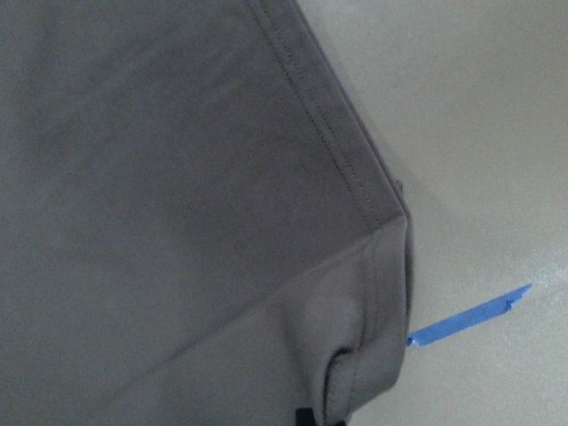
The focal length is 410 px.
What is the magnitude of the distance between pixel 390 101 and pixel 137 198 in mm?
158

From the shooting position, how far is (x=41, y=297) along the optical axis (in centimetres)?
26.5

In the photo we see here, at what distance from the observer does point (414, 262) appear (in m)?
0.231

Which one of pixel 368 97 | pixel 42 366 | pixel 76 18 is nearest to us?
pixel 368 97

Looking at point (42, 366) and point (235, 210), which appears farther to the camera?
point (42, 366)

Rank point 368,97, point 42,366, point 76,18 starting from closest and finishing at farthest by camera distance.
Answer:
point 368,97 → point 76,18 → point 42,366

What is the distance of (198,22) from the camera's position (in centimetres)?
23.5

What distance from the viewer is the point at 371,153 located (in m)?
0.225

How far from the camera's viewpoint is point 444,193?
22.3 centimetres

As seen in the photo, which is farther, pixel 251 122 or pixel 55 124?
pixel 55 124

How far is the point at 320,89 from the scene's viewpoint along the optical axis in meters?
0.226

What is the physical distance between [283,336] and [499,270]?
0.126 meters

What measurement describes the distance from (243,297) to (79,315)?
10.9 centimetres

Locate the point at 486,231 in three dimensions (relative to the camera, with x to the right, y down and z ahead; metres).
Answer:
(0.109, 0.011, 0.222)

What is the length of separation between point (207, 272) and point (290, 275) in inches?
2.02

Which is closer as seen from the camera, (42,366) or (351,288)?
(351,288)

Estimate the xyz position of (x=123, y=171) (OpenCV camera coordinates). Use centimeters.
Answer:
(-9.8, -2.4, 25.0)

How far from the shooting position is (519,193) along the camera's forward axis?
21.7 cm

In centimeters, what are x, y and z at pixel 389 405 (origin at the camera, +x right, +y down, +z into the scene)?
(6.3, 11.7, 24.8)

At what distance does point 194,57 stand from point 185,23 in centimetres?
2.0

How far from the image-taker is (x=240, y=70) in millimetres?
233

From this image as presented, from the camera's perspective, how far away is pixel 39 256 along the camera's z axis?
26.3cm

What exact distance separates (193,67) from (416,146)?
134 mm
